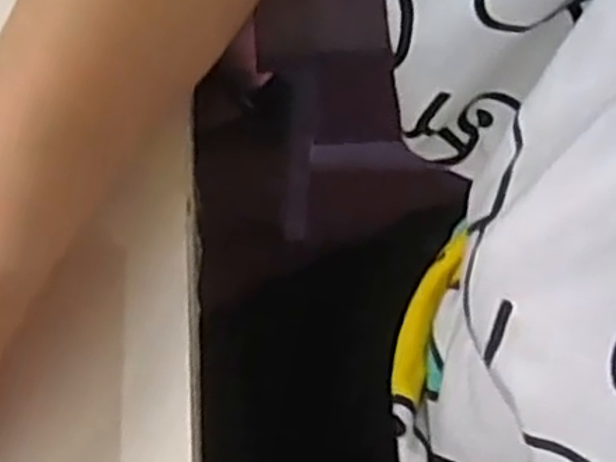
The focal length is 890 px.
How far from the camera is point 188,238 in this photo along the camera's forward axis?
0.34m

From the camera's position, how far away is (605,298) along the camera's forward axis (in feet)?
0.84

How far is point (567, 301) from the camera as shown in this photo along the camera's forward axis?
264mm

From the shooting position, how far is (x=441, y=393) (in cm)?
36.8

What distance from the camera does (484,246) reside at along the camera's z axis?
0.942ft

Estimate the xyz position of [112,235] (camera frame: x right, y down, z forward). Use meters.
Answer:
(-0.074, 0.002, 0.329)

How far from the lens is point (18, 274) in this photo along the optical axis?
26.9cm

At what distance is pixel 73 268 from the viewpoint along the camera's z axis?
32.3 centimetres

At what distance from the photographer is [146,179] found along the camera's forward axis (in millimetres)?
335

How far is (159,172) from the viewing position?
1.103 ft
